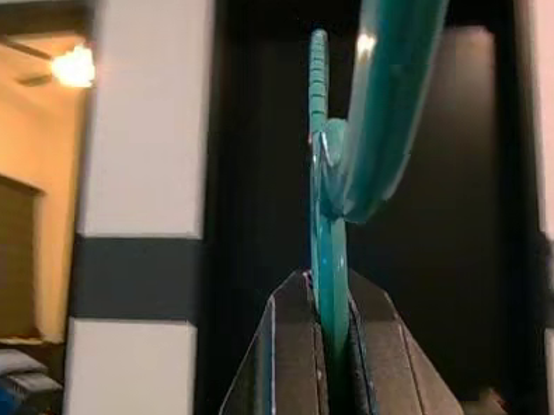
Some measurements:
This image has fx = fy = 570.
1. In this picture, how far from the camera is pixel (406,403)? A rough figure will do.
71 mm from the camera.
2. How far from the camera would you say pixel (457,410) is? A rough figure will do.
Roughly 72 mm from the viewpoint.
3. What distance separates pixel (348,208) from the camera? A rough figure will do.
Estimated at 74 mm.
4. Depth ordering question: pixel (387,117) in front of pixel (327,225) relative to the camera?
yes
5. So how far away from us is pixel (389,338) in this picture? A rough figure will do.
Maybe 80 mm.
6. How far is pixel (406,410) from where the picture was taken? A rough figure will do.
Looks like 70 mm.
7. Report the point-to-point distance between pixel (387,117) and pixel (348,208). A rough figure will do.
Around 14 mm.
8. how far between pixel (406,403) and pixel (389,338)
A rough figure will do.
11 mm or so.
